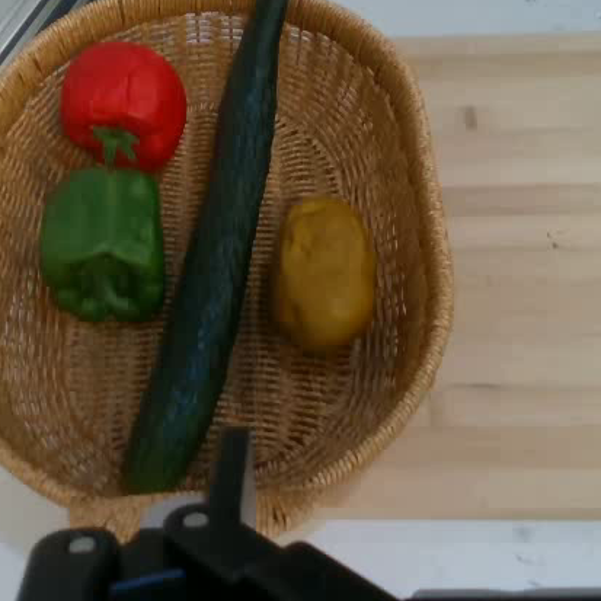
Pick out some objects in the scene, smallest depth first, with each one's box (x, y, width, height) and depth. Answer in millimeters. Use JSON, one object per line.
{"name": "yellow potato", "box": [271, 198, 104, 154], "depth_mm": 465}
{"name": "green bell pepper", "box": [41, 166, 123, 156], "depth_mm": 478}
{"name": "red tomato", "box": [60, 42, 126, 130], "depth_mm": 532}

